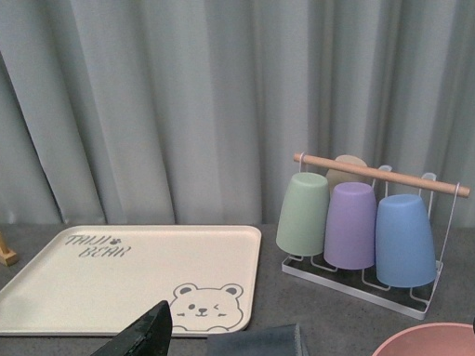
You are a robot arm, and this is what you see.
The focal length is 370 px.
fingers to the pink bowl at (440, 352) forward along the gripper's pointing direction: 18.8 cm
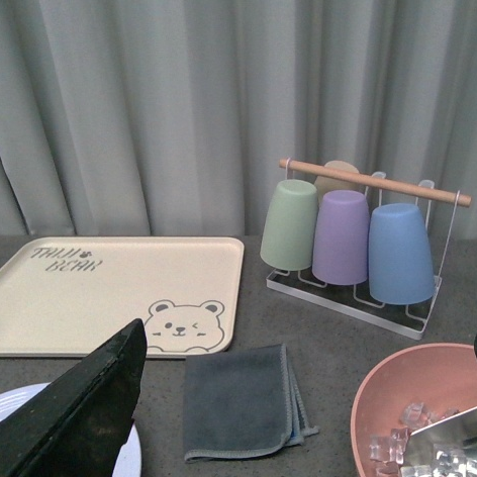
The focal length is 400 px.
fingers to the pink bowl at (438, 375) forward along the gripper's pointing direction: 18.8 cm
